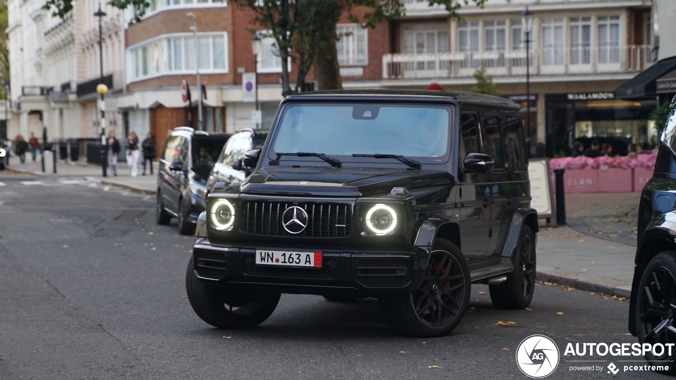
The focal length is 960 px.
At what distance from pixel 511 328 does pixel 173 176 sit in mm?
10249

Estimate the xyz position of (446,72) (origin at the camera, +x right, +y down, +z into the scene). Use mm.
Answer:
(4957, -5364, 43594)

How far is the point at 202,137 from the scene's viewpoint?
16906 mm

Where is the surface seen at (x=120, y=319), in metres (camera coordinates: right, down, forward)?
(-1.80, 1.08, 7.91)

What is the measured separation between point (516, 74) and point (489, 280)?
3579 centimetres

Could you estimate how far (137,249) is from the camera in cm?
1373

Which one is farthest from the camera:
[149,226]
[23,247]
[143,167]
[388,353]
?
[143,167]

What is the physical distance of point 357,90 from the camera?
8141 mm

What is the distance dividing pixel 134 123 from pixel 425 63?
17.8 metres

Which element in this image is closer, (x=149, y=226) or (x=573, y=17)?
(x=149, y=226)

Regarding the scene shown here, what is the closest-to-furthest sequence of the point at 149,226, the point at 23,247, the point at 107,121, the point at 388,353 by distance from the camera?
the point at 388,353 → the point at 23,247 → the point at 149,226 → the point at 107,121

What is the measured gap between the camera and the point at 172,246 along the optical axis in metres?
14.2

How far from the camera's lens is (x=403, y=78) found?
44.0 meters

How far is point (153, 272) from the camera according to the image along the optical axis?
11172 mm

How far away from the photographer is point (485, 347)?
6.69 metres

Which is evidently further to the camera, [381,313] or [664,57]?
[664,57]

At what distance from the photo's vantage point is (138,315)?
814 centimetres

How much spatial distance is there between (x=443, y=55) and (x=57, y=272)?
34245 millimetres

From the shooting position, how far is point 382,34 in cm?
4488

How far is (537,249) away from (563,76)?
99.1 feet

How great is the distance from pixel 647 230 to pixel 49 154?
3938cm

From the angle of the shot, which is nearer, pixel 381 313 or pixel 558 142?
pixel 381 313

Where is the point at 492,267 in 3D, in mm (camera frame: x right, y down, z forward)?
(1332, 672, 8242)
